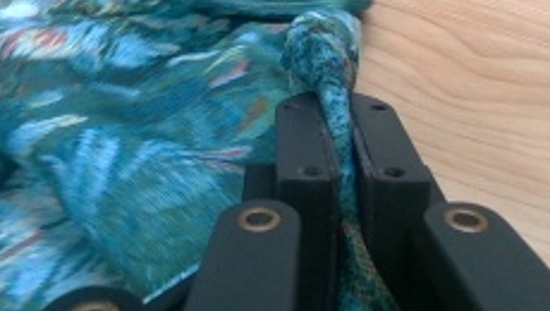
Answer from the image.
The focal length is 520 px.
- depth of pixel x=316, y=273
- About 84 millimetres from the camera.
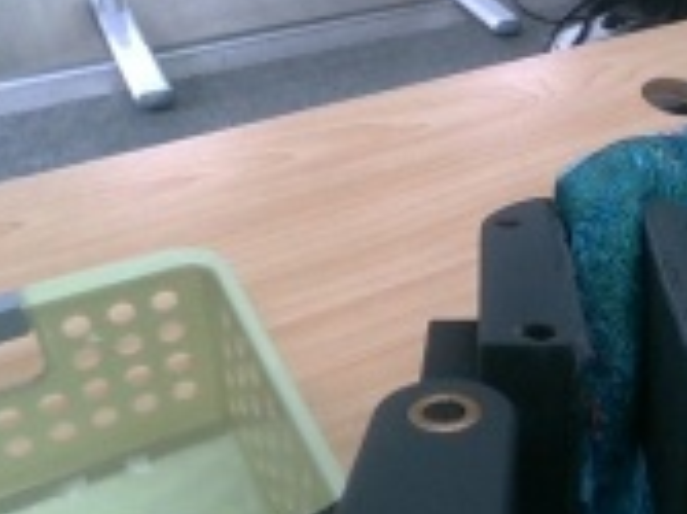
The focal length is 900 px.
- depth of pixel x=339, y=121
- About 553 millimetres from the camera.
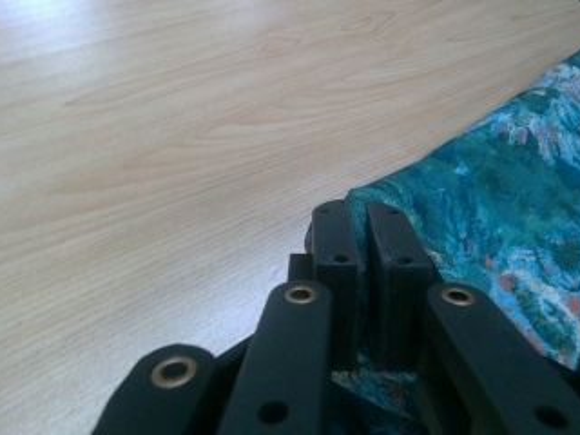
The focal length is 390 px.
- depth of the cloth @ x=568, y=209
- About 195 millimetres from the camera.
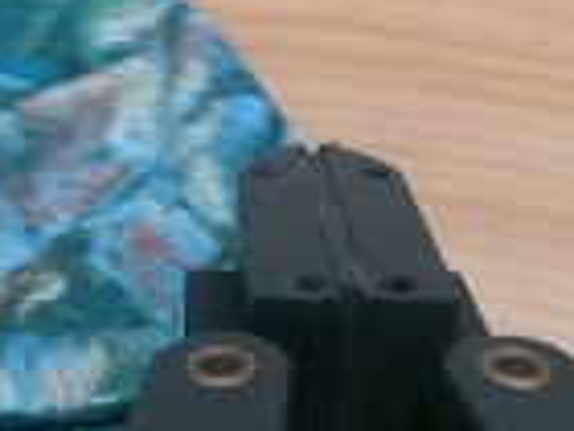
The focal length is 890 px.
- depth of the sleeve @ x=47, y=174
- About 174 millimetres from the camera.
